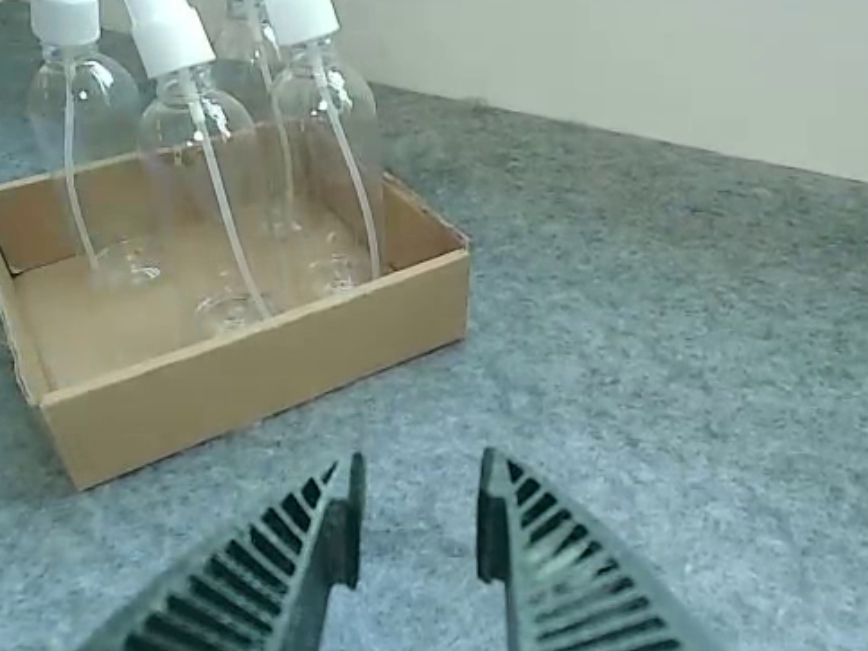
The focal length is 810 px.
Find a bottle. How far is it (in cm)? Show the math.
Pixel: (322, 101)
Endpoints: (273, 106), (371, 91)
Size in pixels = sqrt((371 - 273)^2 + (106 - 91)^2) = 99 px
True size: about 3.6 cm
Depth = focal length * true size / size in pixels = 810 * 3.6 / 99 = 29.5 cm
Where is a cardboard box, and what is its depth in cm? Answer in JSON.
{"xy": [114, 416], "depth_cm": 25.2}
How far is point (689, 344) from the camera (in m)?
0.315
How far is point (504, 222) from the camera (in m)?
0.387
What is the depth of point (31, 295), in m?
0.343
